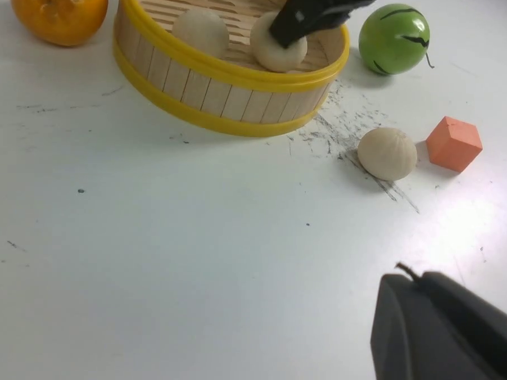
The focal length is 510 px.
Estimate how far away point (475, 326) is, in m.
0.094
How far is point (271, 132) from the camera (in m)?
0.463
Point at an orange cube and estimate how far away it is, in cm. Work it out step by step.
Location: (452, 141)
Edges: (446, 167), (462, 121)
Span in pixels = sqrt((462 - 446)^2 + (167 - 121)^2) = 49 px
Physical span: about 4.8 cm
Distance = focal length * physical span / span in pixels = 510 * 4.8 / 49 = 50.0 cm
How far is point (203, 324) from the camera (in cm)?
32.6
